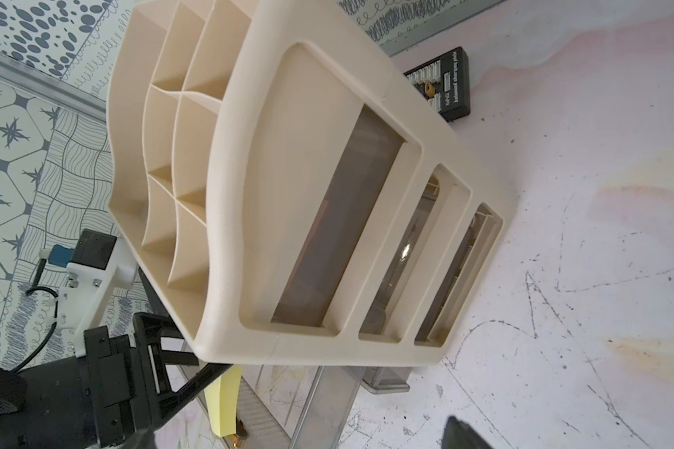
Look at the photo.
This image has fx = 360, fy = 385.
* **end effector tip to the black connector board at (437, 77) distance (inches):** 15.3
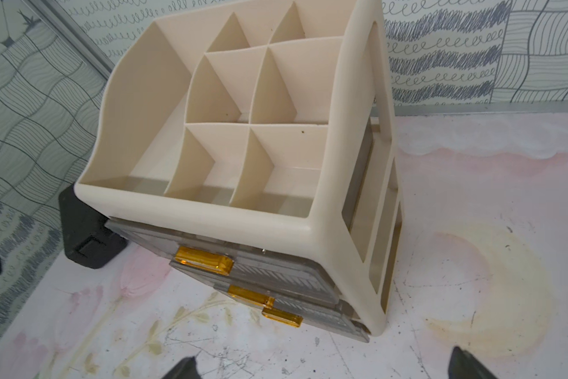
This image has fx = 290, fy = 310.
* **end effector tip to the gold handle at (210, 261) distance (inches):** 5.0
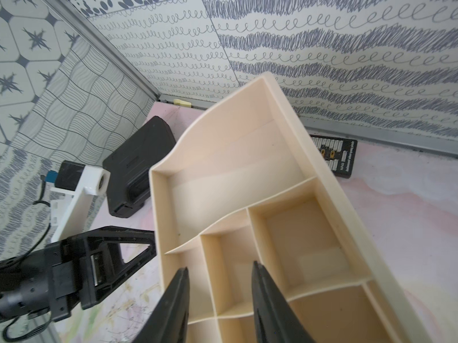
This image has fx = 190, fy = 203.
* **end effector tip to the small black connector board at (338, 149) distance (inches):** 14.1
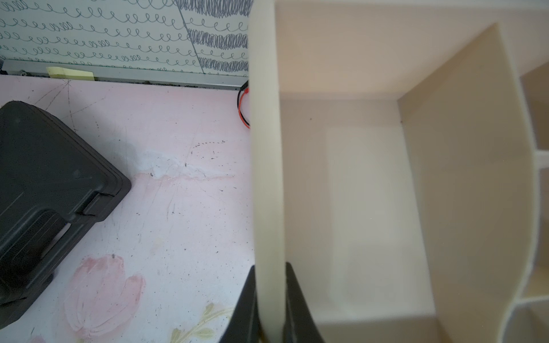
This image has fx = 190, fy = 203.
* **end effector tip to the black case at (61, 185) distance (inches):** 12.4
